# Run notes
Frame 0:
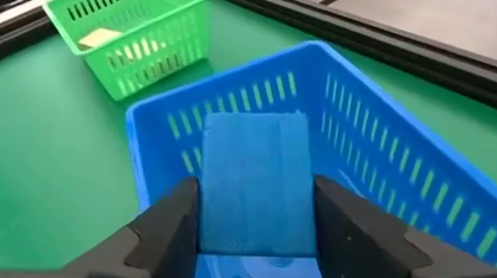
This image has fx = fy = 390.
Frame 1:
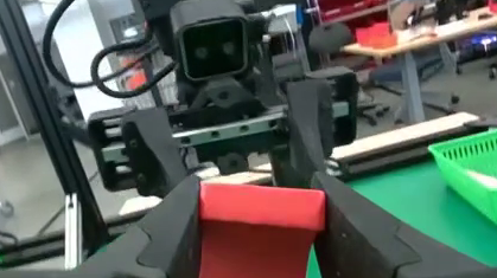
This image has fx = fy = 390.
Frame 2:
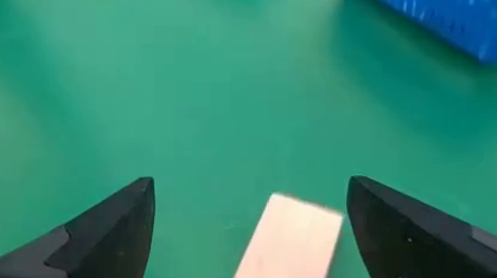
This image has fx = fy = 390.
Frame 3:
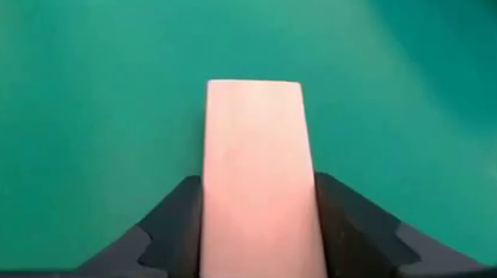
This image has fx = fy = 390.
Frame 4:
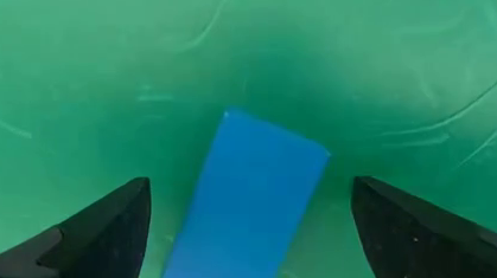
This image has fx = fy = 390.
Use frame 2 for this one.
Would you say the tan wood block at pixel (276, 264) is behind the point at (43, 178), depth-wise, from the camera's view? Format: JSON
{"result": false}
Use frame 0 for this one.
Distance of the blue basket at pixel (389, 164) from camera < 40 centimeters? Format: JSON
{"result": true}
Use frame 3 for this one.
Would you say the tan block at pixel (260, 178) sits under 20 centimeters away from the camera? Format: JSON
{"result": true}
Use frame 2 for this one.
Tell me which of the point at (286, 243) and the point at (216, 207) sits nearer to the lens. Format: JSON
{"result": "point at (286, 243)"}
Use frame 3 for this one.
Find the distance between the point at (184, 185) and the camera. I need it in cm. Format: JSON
{"result_cm": 9.5}
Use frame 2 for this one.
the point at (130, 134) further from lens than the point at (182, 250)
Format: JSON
{"result": true}
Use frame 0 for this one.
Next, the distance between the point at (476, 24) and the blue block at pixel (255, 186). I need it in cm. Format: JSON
{"result_cm": 207.6}
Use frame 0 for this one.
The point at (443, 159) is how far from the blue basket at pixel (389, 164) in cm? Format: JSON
{"result_cm": 3.3}
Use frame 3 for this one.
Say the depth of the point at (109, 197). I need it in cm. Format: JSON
{"result_cm": 10.2}
